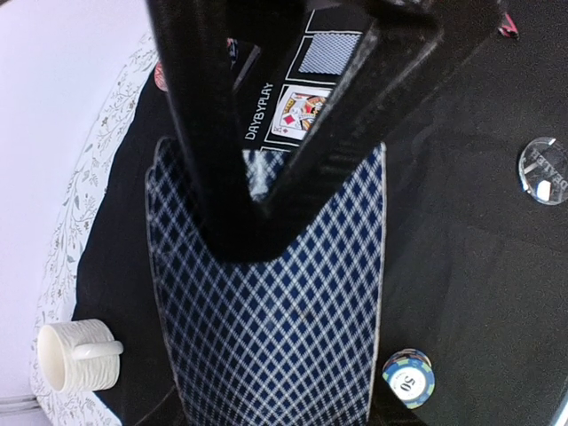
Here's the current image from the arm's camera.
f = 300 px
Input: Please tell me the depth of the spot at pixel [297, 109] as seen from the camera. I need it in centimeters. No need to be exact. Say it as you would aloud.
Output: Thirty centimetres
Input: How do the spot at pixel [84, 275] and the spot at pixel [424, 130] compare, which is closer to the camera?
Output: The spot at pixel [424, 130]
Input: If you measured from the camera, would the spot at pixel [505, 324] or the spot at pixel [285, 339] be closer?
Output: The spot at pixel [285, 339]
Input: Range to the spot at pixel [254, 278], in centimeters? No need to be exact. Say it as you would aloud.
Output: Six centimetres
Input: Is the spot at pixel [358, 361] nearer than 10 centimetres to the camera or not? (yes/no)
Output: Yes
